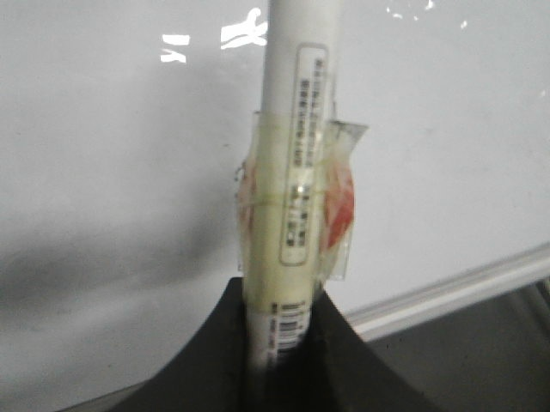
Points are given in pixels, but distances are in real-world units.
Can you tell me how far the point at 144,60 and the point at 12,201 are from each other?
63mm

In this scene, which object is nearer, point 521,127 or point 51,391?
point 51,391

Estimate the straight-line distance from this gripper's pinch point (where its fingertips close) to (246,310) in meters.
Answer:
0.024

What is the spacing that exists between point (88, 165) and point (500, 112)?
17.0cm

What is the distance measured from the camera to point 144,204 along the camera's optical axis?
0.152 m

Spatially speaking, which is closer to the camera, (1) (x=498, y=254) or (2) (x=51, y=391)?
(2) (x=51, y=391)

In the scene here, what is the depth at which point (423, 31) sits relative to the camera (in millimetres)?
162

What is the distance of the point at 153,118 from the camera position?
142 mm

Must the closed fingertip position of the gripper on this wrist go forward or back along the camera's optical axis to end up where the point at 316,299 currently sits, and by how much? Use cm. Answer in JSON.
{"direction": "back", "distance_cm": 1.8}

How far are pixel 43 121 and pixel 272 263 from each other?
0.093m

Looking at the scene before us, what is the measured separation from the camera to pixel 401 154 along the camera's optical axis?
0.180 m

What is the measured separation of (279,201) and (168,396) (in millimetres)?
39

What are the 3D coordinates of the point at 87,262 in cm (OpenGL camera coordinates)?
(-6.8, -2.6, -15.4)

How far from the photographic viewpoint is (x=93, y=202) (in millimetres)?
146

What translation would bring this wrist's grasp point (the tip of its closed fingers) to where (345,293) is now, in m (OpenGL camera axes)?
(0.033, -0.016, -0.083)

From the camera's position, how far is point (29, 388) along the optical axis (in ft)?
0.540

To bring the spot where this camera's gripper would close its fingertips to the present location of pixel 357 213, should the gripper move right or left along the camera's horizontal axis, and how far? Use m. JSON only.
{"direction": "right", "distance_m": 0.036}

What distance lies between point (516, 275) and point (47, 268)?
0.737 ft

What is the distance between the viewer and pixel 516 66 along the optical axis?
183mm

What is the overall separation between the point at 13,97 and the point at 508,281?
9.43 inches

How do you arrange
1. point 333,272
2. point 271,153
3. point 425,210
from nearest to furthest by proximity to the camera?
1. point 271,153
2. point 333,272
3. point 425,210

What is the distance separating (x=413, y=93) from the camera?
0.171 m

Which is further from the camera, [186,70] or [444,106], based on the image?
[444,106]

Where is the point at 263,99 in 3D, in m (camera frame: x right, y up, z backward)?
(-0.002, 0.018, -0.083)

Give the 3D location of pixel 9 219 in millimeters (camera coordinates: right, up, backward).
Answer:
(-88, -10, -140)

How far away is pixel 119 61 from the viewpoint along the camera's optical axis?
133 millimetres

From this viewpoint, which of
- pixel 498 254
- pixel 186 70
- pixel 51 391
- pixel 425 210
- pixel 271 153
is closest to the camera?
pixel 271 153
